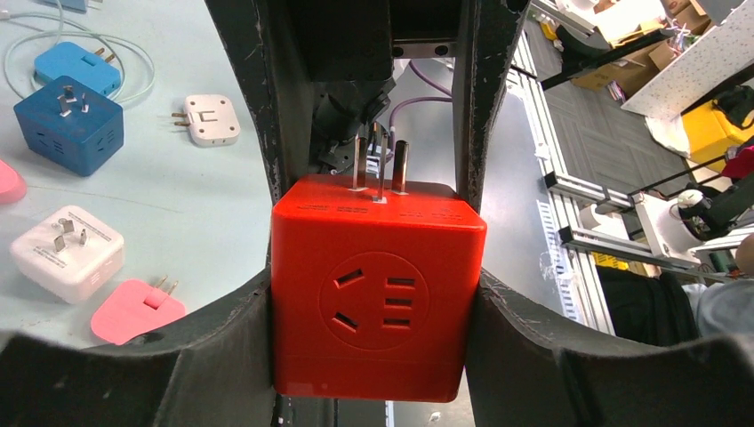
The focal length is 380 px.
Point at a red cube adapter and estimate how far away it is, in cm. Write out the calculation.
Location: (378, 261)
Opposite edges: (271, 283), (474, 293)
Apparent size = sqrt((474 - 271)**2 + (293 - 283)**2) = 203 px
Physical size ~ 5.6 cm
Depth = focal length * physical size / apparent size = 380 * 5.6 / 203 = 10.5 cm
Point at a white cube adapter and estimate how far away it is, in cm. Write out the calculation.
Location: (67, 253)
Opposite edges: (42, 221), (100, 285)
Apparent size = sqrt((100 - 42)**2 + (285 - 221)**2) = 86 px
Physical size ~ 6.8 cm
Depth = focal length * physical size / apparent size = 380 * 6.8 / 86 = 30.0 cm
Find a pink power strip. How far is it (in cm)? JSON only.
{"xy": [12, 181], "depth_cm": 33.1}
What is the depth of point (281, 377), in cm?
11.3
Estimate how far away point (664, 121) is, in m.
3.469
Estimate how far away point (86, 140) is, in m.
0.348
